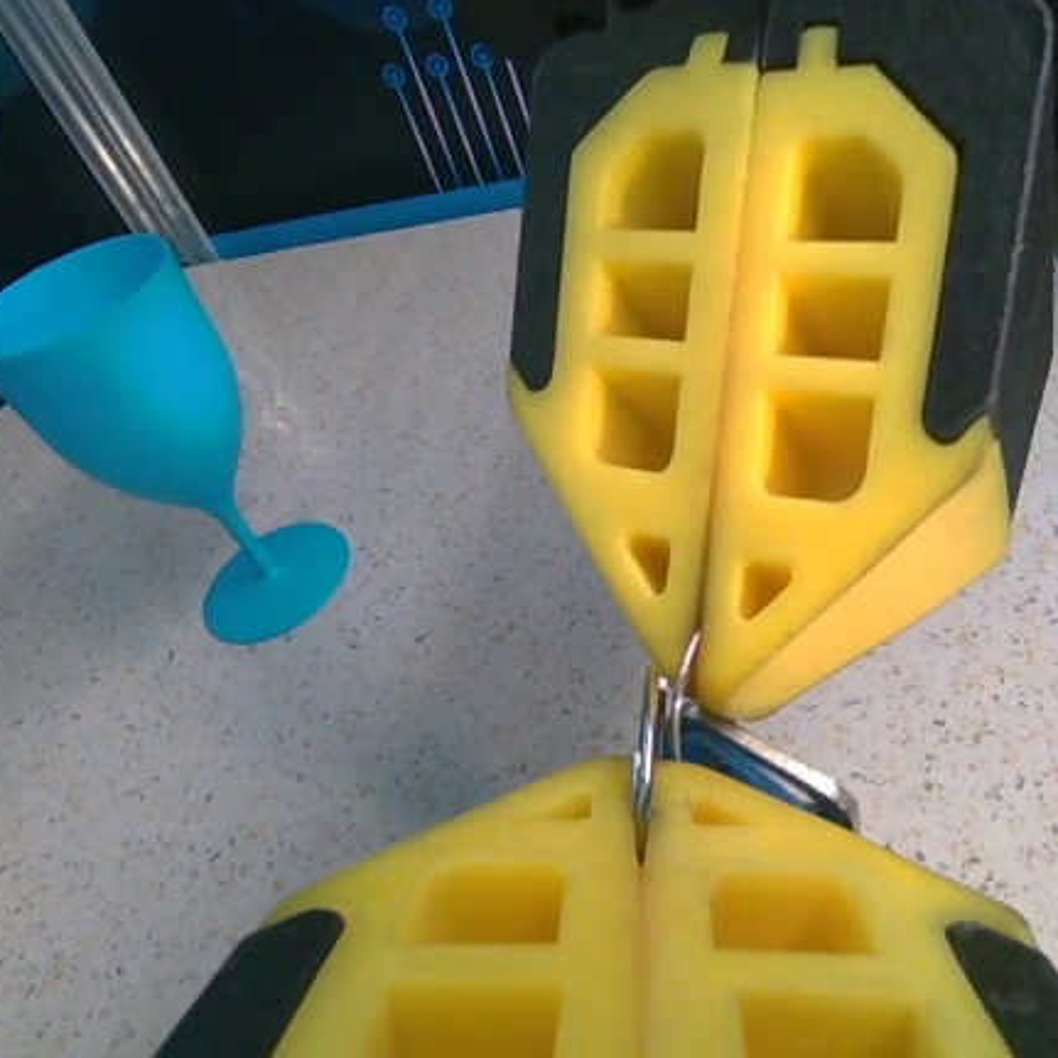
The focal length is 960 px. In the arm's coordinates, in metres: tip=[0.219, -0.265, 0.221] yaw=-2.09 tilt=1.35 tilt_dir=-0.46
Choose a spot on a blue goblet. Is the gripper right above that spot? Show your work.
Blue goblet: at (99, 344)
Spot straight below the gripper: below the picture
Error right in the picture ≈ -0.206 m
Error up in the picture ≈ 0.228 m
Picture right, in the arm's axes = (cos(yaw), sin(yaw)) = (cos(-2.09), sin(-2.09)) = (-0.496, -0.868)
Picture up, in the arm's axes = (-sin(yaw), cos(yaw)) = (0.868, -0.496)
Move = error right × picture right + error up × picture up = -0.206 × (-0.496, -0.868) + 0.228 × (0.868, -0.496) = (0.300, 0.066) m
New position = tip + move = (0.219, -0.265) + (0.300, 0.066) = (0.519, -0.199) m
Distance to move = √(0.300² + 0.066²) = 0.307 m
Lined up (within 0.02 m)? 0.307 ≥ 0.02, so no
